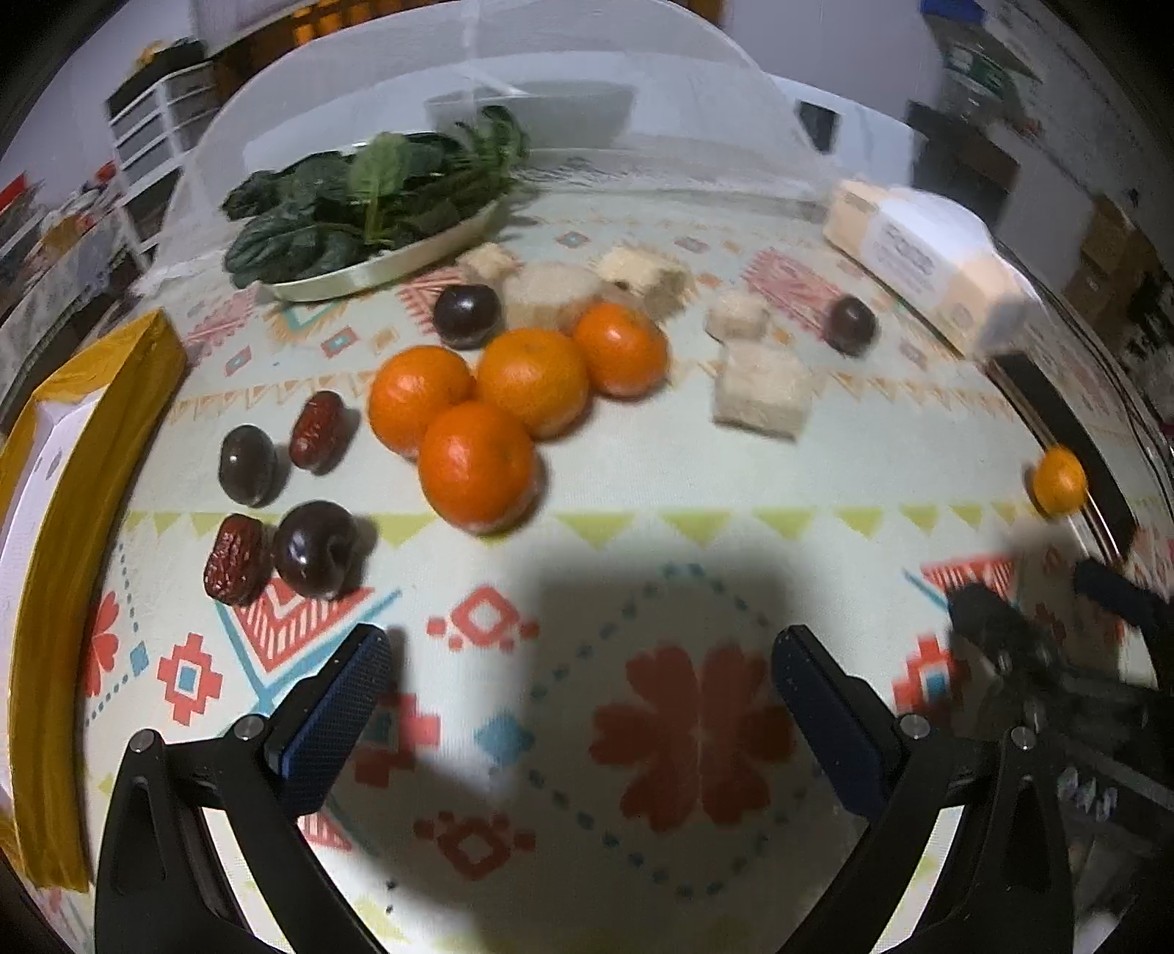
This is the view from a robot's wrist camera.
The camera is 12 cm above the tabletop.
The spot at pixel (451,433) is 3 cm above the tabletop.
